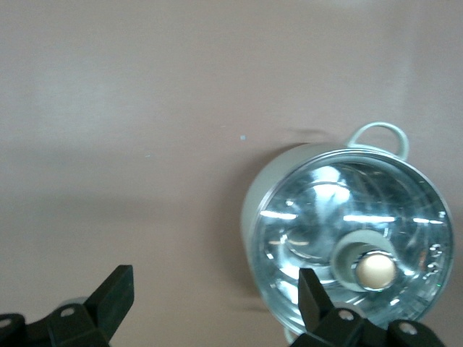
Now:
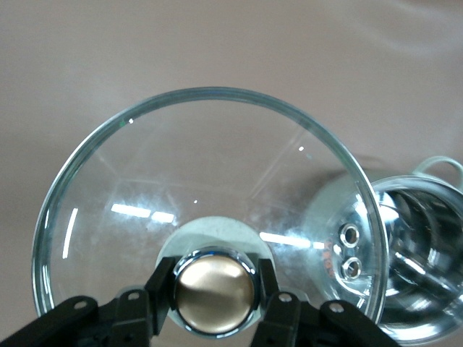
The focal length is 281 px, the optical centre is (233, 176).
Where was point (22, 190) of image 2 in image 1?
out of view
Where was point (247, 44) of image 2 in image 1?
[153, 20]
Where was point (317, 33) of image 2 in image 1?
out of view
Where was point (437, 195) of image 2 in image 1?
[373, 164]
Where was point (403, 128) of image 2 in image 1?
[342, 92]
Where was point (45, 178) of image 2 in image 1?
out of view
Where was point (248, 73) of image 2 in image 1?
[160, 54]
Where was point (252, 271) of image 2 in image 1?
moved
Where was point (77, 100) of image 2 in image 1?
out of view
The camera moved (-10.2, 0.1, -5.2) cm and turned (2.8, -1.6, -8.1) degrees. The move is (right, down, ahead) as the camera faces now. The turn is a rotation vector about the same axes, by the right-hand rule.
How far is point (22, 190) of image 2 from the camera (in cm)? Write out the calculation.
Match in image 1: out of view, so can't triangulate
Depth ≈ 53.1 cm
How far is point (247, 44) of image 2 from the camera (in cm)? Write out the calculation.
Match in image 1: (153, 20)
Lens distortion: small
With the camera's turn undone = (153, 20) rotated by (-2.8, 1.6, 8.1) degrees = (184, 30)
Shift in x = 184 - 247 = -63 px
Pixels from centre = 184 - 233 = -49 px
Depth = (focal length * move right - pixels from centre * move ahead) / shift = (281 * (-10.2) - (-49) * (-5.2)) / (-63) = (-2866.2 - 254.8) / (-63) = -3121 / (-63) = 49.5 cm
